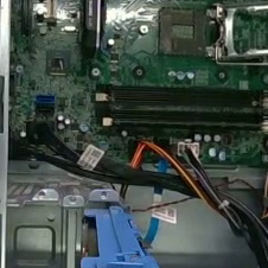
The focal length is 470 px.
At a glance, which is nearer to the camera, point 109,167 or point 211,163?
point 109,167

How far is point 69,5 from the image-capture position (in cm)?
41.4

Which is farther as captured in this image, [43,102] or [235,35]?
[235,35]

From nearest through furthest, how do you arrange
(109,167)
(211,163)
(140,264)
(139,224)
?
(140,264) < (109,167) < (139,224) < (211,163)

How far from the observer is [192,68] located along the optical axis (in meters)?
0.433

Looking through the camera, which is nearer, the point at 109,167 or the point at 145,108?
the point at 109,167

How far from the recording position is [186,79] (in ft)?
1.415

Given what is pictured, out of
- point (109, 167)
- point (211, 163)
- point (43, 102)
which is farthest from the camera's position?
point (211, 163)

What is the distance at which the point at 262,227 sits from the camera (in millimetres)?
372

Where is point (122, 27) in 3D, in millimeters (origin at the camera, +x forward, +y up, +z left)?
(424, 94, 11)

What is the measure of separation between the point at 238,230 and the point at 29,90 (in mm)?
211

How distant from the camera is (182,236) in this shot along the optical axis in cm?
44.7

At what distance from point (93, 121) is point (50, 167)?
0.056 meters

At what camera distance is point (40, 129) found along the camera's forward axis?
366 millimetres

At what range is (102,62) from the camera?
420 mm

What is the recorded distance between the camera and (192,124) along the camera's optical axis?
0.423m

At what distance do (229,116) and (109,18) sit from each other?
0.138 meters

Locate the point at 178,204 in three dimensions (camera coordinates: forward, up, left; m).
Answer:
(0.447, -0.067, -0.041)

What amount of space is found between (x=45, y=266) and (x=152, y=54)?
21.4 centimetres

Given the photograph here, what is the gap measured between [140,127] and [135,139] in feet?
0.038

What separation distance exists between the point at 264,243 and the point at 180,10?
0.215m

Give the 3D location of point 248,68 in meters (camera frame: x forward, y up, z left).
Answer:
(0.441, 0.060, -0.103)

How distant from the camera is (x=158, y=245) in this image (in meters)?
0.444
